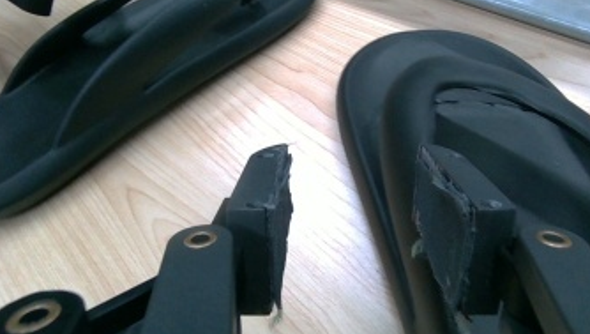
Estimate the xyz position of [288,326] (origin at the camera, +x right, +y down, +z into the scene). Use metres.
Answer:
(-0.002, 0.069, 0.170)

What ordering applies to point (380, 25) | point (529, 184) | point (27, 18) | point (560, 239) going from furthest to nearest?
point (27, 18)
point (380, 25)
point (529, 184)
point (560, 239)

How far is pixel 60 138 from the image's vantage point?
0.731 feet

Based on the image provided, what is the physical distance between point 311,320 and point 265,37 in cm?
18.7

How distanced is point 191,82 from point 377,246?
0.157 metres

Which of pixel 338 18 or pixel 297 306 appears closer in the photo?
pixel 297 306

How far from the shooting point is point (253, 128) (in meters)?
0.238

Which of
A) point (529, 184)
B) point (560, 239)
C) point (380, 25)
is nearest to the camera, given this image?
point (560, 239)

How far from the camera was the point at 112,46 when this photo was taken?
0.277 meters

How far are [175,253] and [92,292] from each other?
16.1cm

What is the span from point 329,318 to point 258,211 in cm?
11.2

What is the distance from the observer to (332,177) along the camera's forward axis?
20.7 centimetres

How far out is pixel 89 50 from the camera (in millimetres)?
276

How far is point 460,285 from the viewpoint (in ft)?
0.242

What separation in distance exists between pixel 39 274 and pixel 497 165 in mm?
238

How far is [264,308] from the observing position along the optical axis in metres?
0.079

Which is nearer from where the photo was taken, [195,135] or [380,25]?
[195,135]

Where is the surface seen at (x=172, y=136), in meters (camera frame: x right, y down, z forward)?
(-0.077, -0.019, 0.248)

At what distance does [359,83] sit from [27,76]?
0.728ft

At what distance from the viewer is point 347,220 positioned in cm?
19.1

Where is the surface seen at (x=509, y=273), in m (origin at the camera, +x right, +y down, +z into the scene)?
(0.039, 0.019, 0.068)

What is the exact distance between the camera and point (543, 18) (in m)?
0.230

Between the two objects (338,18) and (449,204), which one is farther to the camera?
(338,18)
